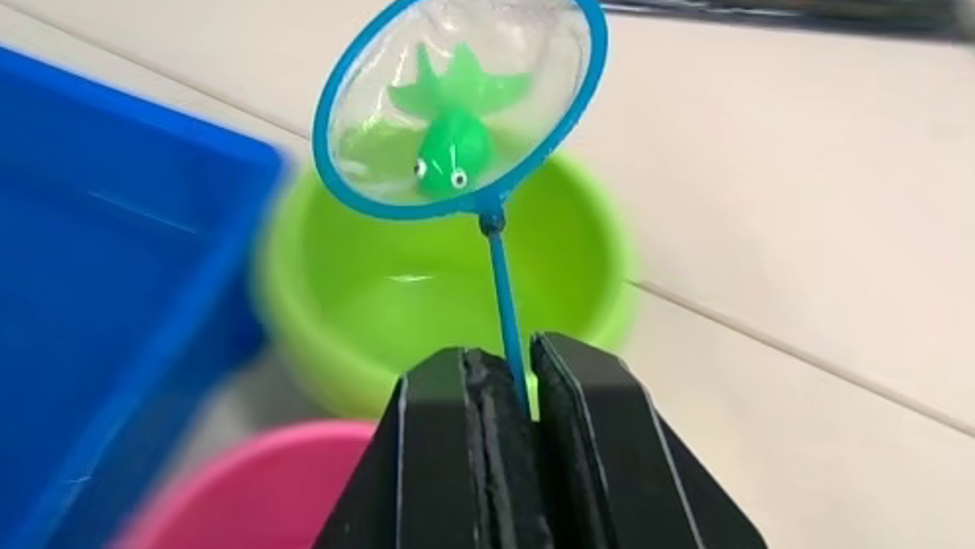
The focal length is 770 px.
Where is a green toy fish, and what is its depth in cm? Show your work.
Position in the image: (454, 97)
Edge pixels: (414, 171), (476, 57)
Apparent span = sqrt((476 - 414)**2 + (171 - 57)**2) = 130 px
Real span ~ 3.3 cm
Distance from the camera = focal length * real span / apparent span = 770 * 3.3 / 130 = 19.5 cm
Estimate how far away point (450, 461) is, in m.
0.067
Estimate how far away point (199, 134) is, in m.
0.273
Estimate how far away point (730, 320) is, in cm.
33.7
